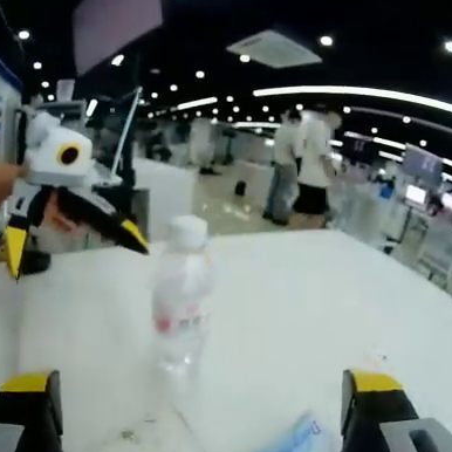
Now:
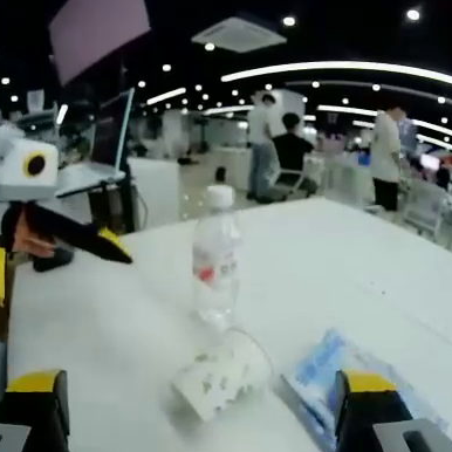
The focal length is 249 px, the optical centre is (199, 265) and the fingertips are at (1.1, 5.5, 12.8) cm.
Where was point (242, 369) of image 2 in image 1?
out of view
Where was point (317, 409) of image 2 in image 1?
out of view
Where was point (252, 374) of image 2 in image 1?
out of view
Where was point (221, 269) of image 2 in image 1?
[181, 323]
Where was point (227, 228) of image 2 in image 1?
[194, 273]
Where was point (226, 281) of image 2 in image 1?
[187, 335]
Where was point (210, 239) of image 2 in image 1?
[170, 285]
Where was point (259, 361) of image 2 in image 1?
out of view
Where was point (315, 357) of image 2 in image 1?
[277, 451]
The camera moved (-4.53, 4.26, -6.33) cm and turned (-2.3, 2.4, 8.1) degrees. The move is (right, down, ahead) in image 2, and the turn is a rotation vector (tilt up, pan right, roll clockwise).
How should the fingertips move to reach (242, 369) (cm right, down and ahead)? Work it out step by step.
Match in image 1: out of view, so can't triangulate
Depth ≈ 20.2 cm
Right of the camera ≈ 3.7 cm
Down from the camera ≈ 9.0 cm
Offset = (right, down, depth) − fingertips = (3.7, 9.0, 20.2) − (1.1, 5.5, 12.8) = (2.6, 3.5, 7.4) cm
Is that point where the fingertips would close? no
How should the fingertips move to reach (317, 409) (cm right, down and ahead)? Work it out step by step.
Match in image 1: out of view, so can't triangulate
Depth ≈ 19.5 cm
Right of the camera ≈ 11.6 cm
Down from the camera ≈ 14.2 cm
Offset = (right, down, depth) − fingertips = (11.6, 14.2, 19.5) − (1.1, 5.5, 12.8) = (10.5, 8.7, 6.7) cm
Is that point where the fingertips would close? no
